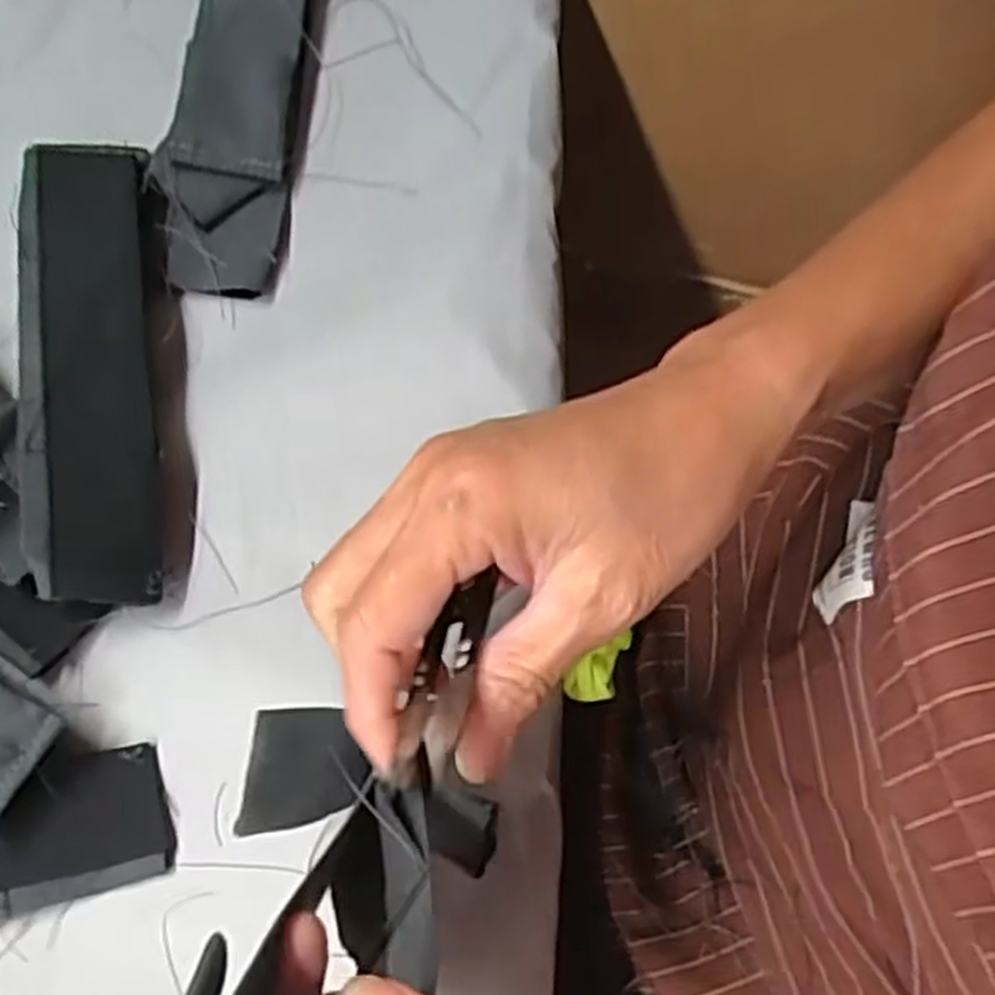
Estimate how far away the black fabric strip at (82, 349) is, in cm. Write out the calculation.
Edge pixels: (94, 147), (91, 606)
True size ≈ 16.8 cm
Apparent size = √((94 − 91)² + (606 − 147)²) = 459 px
Focal length ≈ 940 px
Depth = focal length × true size / apparent size = 940 × 16.8 / 459 = 34.4 cm
